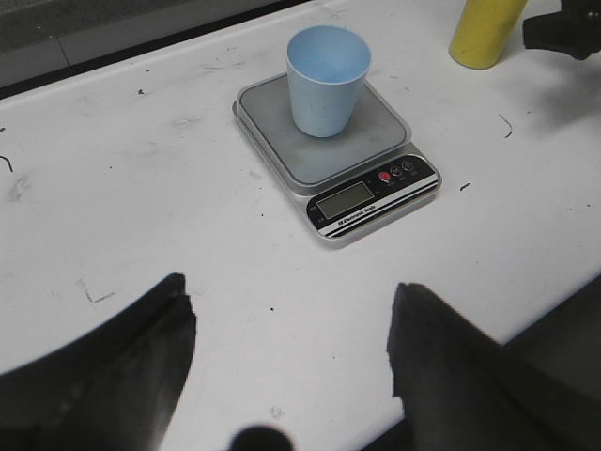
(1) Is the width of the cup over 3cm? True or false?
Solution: True
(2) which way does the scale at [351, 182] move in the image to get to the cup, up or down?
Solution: Up
